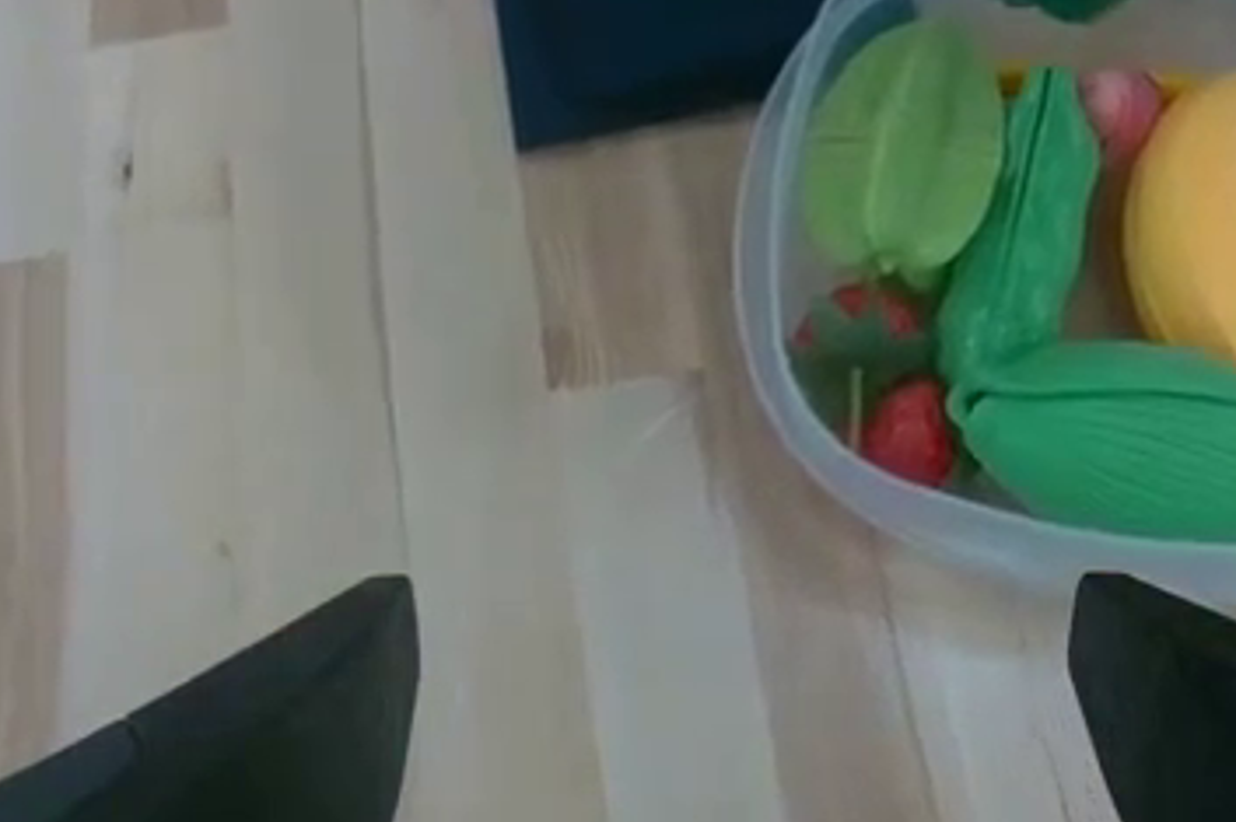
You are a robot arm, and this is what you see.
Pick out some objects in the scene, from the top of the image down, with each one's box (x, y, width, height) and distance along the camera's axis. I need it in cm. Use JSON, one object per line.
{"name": "pink toy fruit", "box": [1082, 70, 84, 98], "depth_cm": 29.9}
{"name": "red toy strawberry", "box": [791, 283, 140, 84], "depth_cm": 28.8}
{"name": "red toy strawberry", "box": [858, 378, 98, 112], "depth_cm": 27.5}

